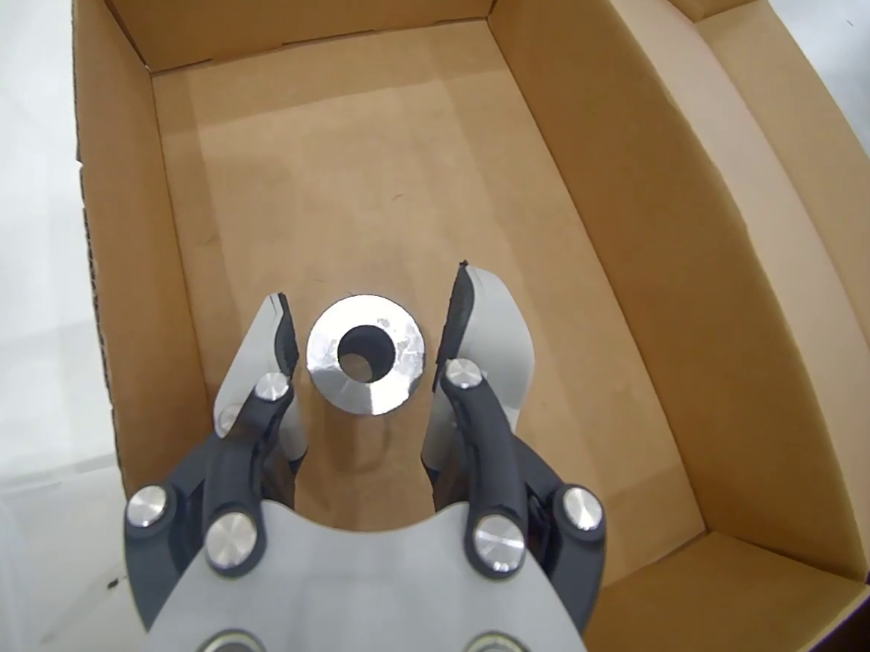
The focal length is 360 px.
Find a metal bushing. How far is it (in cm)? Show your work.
Location: (365, 346)
Edges: (365, 294), (365, 415)
Span in pixels = 415 - 294 = 121 px
Actual span ≈ 3.7 cm
Distance from the camera = focal length * actual span / span in pixels = 360 * 3.7 / 121 = 11.0 cm
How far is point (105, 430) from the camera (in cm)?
14.8
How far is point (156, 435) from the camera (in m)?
0.106
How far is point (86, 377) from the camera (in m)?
0.152
